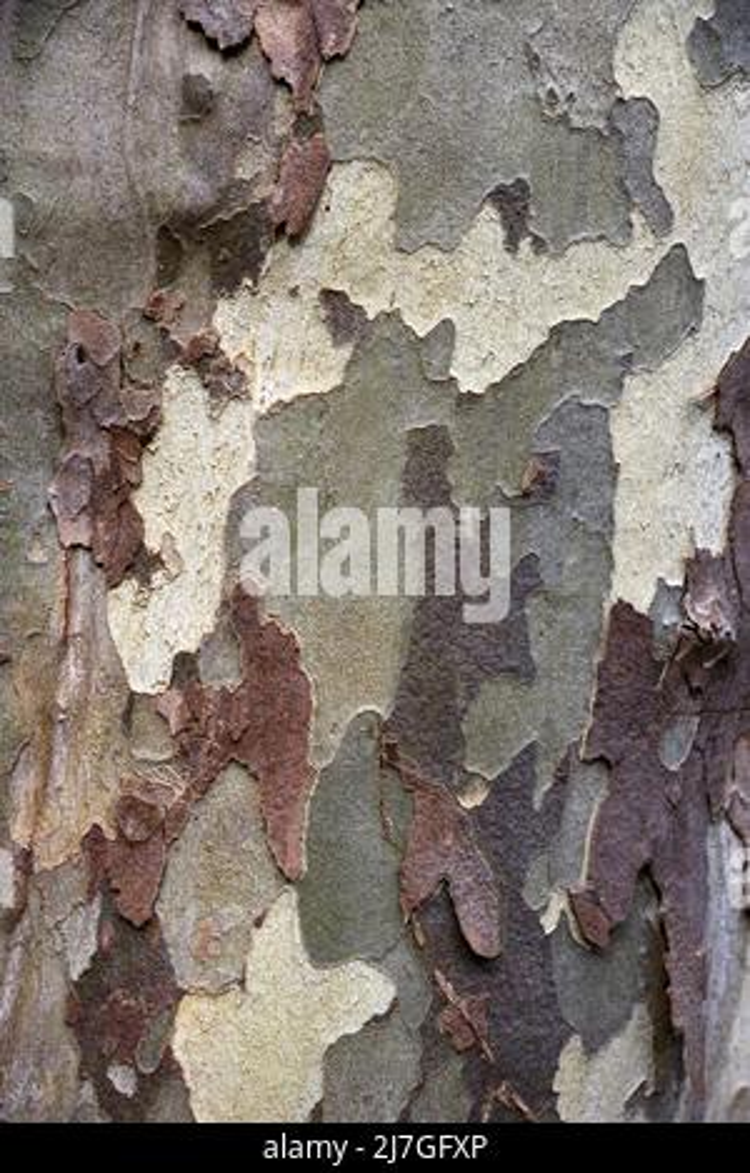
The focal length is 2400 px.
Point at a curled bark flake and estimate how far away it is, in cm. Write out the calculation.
Location: (256, 729)
Endpoints: (236, 591), (291, 879)
Apparent span = √((291 − 236)² + (879 − 591)²) = 293 px
Real span ≈ 9.5 cm
Depth = focal length × real span / apparent span = 2400 × 9.5 / 293 = 77.8 cm
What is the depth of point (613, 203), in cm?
80.1
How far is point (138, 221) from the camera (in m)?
0.803
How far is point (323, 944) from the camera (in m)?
0.776
